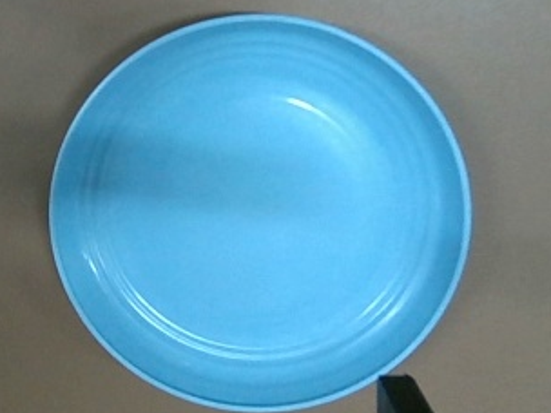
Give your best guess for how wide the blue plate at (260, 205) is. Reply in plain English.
The width of the blue plate at (260, 205) is 19.5 cm.
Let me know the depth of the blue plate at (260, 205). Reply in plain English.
The blue plate at (260, 205) has a depth from the camera of 34.7 cm.
